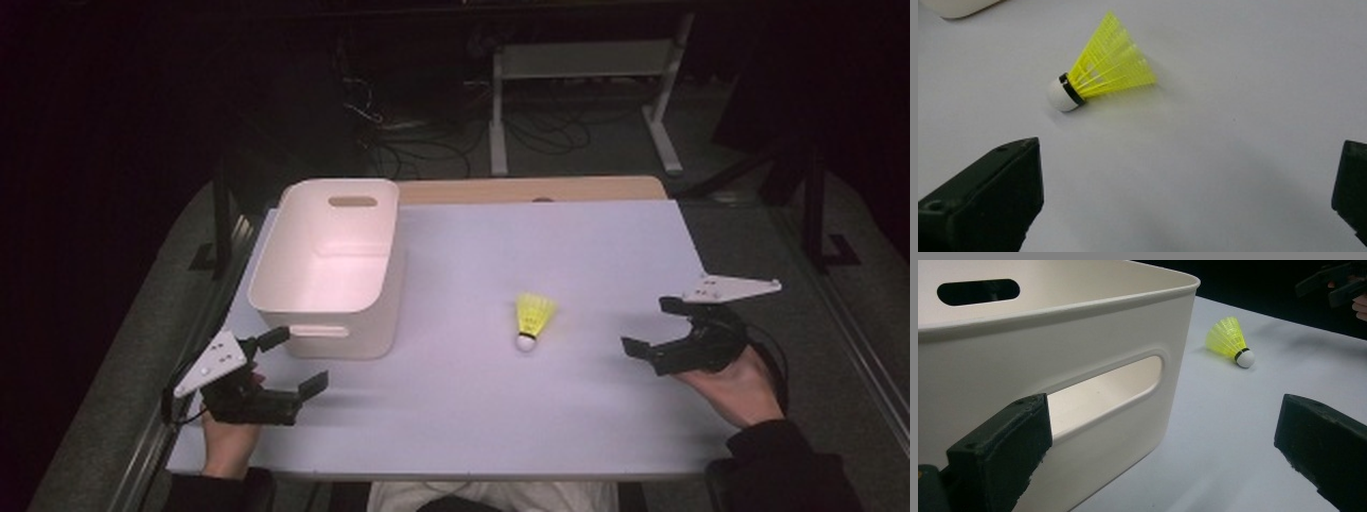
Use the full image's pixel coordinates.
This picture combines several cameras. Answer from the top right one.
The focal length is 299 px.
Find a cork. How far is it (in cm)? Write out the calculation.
Pixel: (1059, 93)
Endpoints: (1054, 82), (1073, 110)
Apparent size = sqrt((1073 - 1054)^2 + (110 - 82)^2) = 34 px
Real size ≈ 2.5 cm
Depth = focal length * real size / apparent size = 299 * 2.5 / 34 = 22.0 cm
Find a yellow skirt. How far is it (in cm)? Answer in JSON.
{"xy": [1117, 56], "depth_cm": 21.1}
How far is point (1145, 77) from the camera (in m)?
0.223
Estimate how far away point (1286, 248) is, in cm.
15.9
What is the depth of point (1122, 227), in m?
0.176
